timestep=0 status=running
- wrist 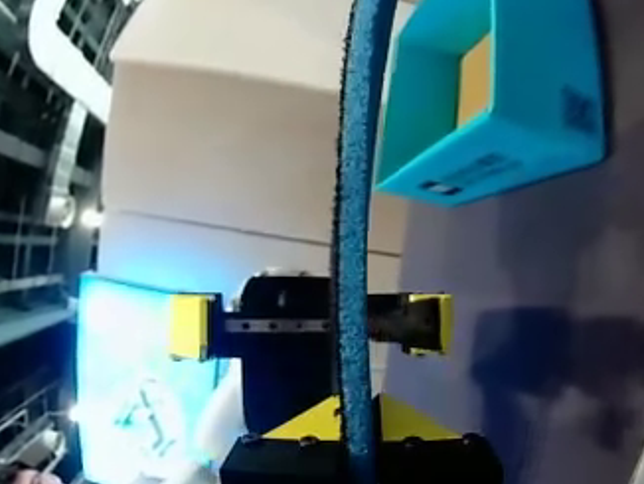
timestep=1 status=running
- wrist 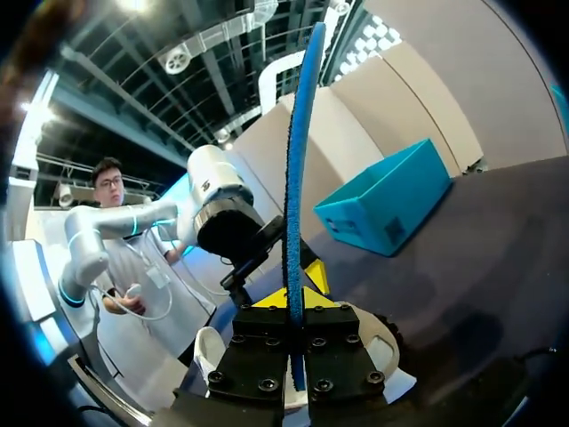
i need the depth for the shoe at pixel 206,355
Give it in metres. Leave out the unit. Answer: 0.105
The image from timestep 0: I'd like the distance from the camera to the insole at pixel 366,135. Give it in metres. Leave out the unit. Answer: 0.076
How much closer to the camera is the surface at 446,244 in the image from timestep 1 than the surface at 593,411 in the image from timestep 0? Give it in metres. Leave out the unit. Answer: 0.053
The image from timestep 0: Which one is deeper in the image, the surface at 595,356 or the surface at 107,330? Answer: surface at 107,330
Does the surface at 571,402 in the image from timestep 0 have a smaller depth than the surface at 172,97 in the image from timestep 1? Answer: yes
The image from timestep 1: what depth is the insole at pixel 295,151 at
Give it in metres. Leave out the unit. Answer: 0.072
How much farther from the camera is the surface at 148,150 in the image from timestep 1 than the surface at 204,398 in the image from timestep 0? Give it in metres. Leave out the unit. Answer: 2.080
